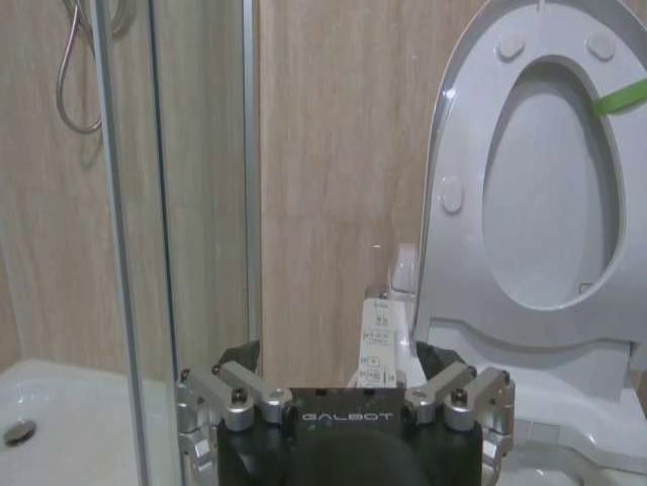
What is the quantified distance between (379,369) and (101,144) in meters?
0.94

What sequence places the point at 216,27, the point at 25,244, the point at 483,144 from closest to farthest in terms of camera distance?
1. the point at 483,144
2. the point at 216,27
3. the point at 25,244

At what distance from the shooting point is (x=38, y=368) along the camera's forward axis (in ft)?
3.62

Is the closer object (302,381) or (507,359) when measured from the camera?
(507,359)

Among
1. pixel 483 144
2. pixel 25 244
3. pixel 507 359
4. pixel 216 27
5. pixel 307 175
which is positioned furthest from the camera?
pixel 25 244

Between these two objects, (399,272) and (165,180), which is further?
(399,272)

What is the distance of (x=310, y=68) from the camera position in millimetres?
888

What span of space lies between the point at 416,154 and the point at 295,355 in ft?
1.94

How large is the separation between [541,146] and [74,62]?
1.18 m

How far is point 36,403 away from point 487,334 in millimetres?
1295

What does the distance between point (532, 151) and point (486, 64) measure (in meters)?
0.14

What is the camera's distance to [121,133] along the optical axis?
53.0 cm

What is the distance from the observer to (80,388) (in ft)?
3.49

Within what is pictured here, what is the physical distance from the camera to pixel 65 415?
98.5cm

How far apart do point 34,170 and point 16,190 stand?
89 millimetres

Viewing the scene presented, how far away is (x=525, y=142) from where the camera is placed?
56.8 cm

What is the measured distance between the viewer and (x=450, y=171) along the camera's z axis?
535 millimetres

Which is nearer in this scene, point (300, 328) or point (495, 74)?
point (495, 74)

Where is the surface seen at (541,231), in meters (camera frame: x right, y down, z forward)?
(0.374, -0.018, 0.574)

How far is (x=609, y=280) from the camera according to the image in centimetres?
49.7

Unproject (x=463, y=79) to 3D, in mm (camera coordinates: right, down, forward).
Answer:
(225, -208, 547)

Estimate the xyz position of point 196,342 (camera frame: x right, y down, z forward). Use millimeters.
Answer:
(-289, 159, 707)

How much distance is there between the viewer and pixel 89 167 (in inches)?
38.63
